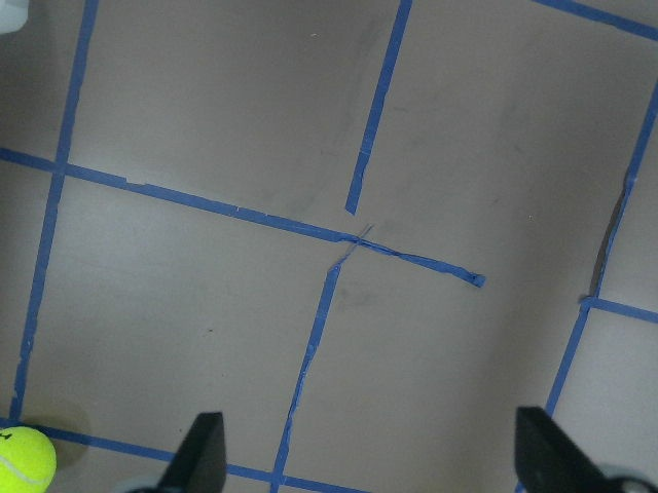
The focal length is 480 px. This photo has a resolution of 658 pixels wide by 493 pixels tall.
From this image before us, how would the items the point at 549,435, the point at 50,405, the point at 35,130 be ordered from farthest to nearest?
1. the point at 50,405
2. the point at 35,130
3. the point at 549,435

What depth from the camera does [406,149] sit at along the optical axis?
414 mm

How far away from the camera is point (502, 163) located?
0.42m

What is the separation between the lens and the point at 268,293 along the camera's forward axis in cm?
42.7

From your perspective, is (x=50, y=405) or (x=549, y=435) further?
(x=50, y=405)

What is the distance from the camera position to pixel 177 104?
0.40 meters

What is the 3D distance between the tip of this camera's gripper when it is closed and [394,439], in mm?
327

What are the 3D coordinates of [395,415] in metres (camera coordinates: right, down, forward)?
(0.061, 0.161, 0.454)

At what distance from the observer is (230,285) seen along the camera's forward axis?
424mm

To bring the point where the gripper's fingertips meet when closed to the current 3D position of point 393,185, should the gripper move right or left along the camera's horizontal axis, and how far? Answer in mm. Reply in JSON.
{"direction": "right", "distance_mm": 43}

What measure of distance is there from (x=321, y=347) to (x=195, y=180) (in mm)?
186

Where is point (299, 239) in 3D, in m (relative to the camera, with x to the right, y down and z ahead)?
(-0.028, -0.006, 0.421)

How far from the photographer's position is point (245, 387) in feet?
1.45

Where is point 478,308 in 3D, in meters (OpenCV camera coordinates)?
(0.136, 0.057, 0.442)

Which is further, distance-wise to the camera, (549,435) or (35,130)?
(35,130)

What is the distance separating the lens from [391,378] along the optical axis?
17.63 inches

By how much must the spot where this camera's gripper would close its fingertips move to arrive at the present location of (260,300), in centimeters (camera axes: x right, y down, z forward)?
(-7.5, -0.9, 26.8)

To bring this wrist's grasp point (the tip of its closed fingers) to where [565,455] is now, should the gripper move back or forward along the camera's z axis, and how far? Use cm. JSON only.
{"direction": "back", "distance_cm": 4.5}

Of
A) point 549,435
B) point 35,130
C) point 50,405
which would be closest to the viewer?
point 549,435

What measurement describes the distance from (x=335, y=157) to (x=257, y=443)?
0.28m

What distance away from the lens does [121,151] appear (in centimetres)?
39.9

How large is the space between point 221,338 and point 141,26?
10.64 inches

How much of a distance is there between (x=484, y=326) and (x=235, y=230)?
9.60 inches

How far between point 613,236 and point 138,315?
1.430 feet

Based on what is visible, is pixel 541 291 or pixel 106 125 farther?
pixel 541 291

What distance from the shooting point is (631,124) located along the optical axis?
423mm

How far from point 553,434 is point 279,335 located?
0.33 metres
